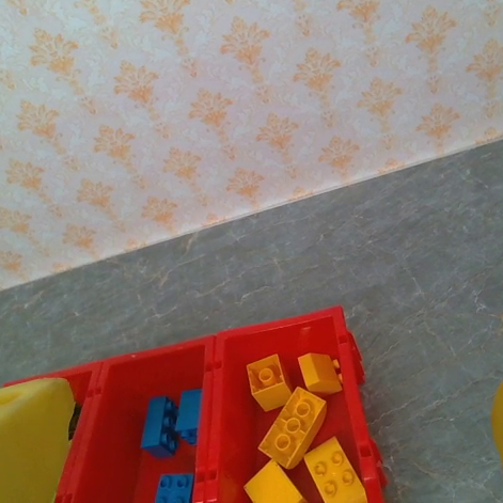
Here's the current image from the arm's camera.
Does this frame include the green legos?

No

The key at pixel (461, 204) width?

Key not visible

